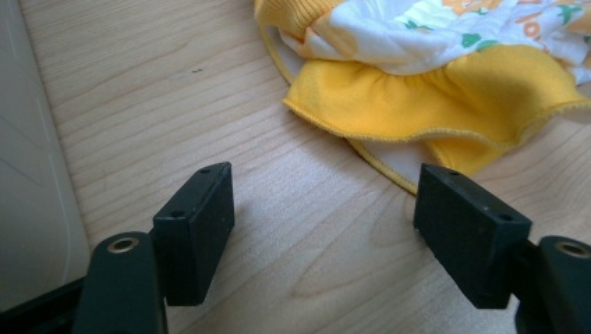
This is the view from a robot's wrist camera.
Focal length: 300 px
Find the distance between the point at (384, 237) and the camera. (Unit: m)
Looking through the camera, the point at (384, 237) is about 0.103 m away.

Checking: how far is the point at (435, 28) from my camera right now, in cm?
Along the camera's viewing axis, the point at (435, 28) is 12.7 cm out.

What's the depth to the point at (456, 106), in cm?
The camera is separated from the point at (456, 106) by 10.6 cm.

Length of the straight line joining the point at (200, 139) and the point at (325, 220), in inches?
The actual distance between the point at (200, 139) and the point at (325, 220) is close to 2.4 in.

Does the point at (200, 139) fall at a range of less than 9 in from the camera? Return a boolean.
True

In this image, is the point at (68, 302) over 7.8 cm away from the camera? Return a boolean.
False

